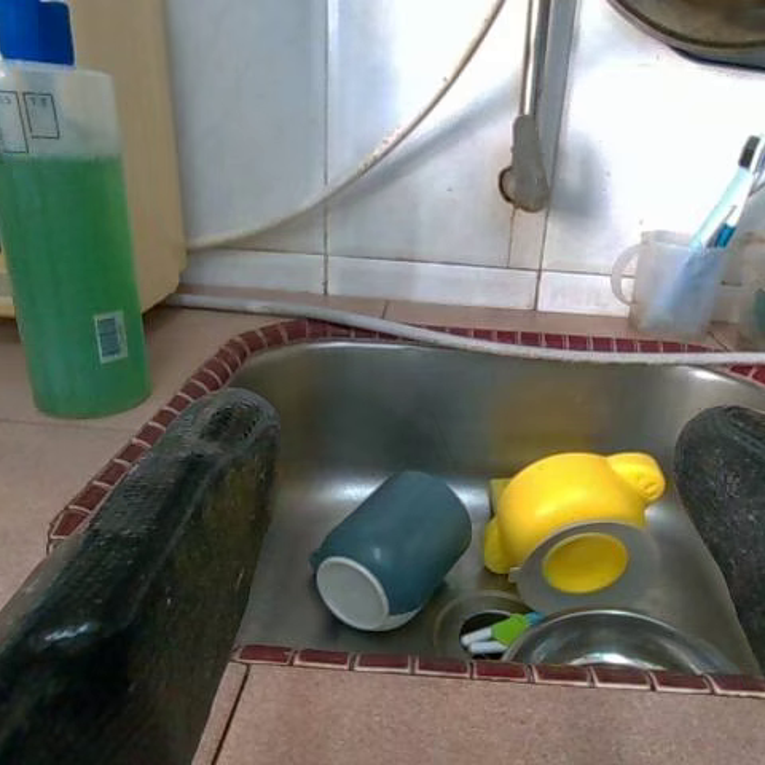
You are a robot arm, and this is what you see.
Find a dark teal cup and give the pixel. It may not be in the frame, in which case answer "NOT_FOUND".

(394,547)

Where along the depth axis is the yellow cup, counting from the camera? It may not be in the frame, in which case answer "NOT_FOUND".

Somewhere near 16.6 inches.

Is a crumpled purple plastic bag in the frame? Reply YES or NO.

NO

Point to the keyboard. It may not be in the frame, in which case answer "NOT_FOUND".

NOT_FOUND

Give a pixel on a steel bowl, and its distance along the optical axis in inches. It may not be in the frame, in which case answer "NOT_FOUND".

(609,643), 15.4 inches

